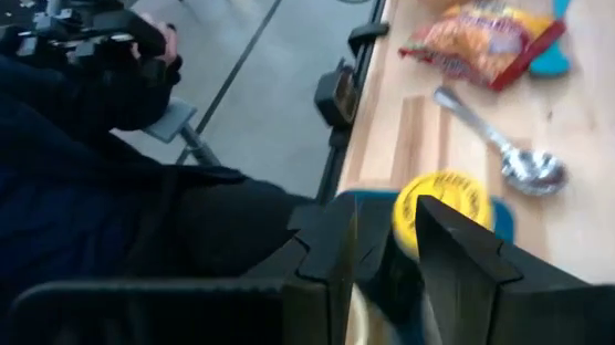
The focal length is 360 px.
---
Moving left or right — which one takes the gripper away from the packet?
Left

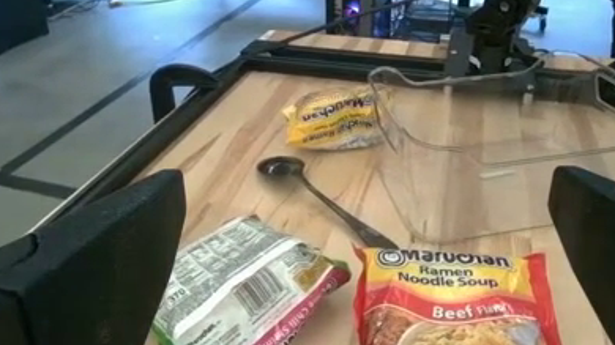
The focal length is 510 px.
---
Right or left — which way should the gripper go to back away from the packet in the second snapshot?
Left

